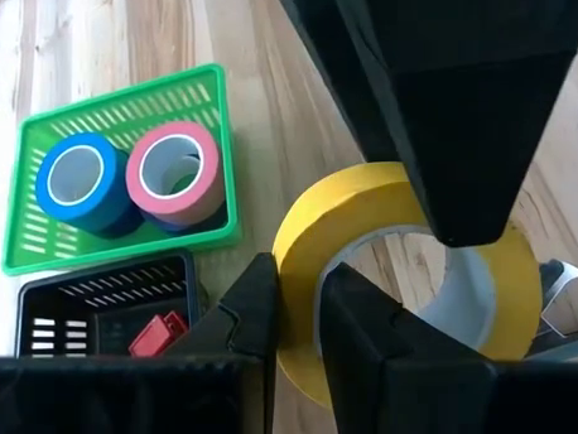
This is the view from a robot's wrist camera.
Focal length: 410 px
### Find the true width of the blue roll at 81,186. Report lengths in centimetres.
Close to 5.9 centimetres.

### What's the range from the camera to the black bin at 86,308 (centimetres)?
Approximately 27.0 centimetres.

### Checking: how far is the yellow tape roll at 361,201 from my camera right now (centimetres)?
About 8.5 centimetres from the camera.

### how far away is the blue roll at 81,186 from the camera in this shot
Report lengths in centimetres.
Maybe 26.7 centimetres.

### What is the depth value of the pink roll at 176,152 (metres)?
I'd estimate 0.264 metres.

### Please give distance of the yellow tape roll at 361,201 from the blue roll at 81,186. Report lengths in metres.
Around 0.228 metres, point to point.

